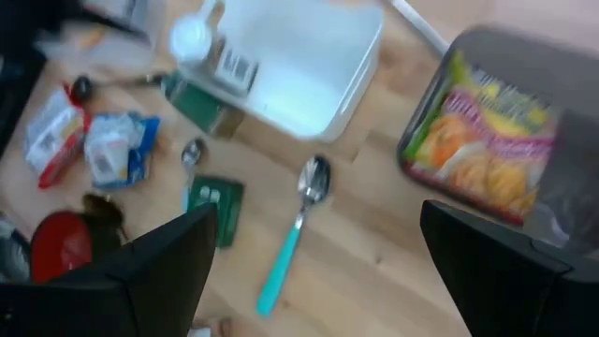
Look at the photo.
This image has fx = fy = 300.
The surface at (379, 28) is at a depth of 26.9 cm.
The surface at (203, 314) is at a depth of 38.3 cm.
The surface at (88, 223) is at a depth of 38.2 cm.
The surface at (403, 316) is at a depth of 30.9 cm.
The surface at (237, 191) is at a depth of 36.7 cm.
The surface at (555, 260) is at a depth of 6.7 cm.
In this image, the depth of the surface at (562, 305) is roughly 6.1 cm.
